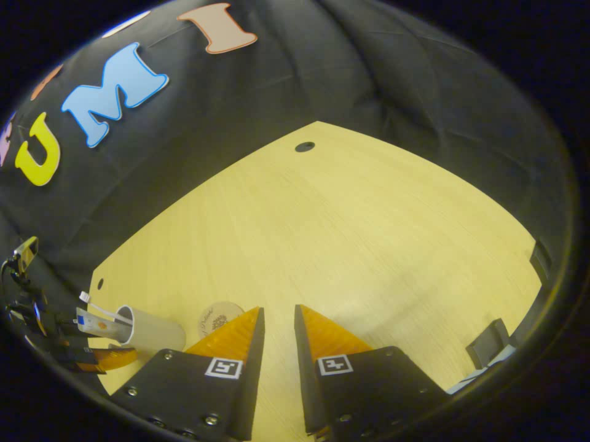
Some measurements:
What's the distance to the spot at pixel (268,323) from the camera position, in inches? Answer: roughly 7.8 in
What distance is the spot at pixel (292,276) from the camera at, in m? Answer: roughly 0.236 m
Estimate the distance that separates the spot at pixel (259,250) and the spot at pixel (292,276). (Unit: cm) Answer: roughly 7.2 cm
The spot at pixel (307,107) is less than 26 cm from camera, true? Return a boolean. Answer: false
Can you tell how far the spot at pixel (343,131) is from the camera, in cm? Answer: roughly 47.9 cm
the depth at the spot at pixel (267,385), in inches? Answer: roughly 5.5 in
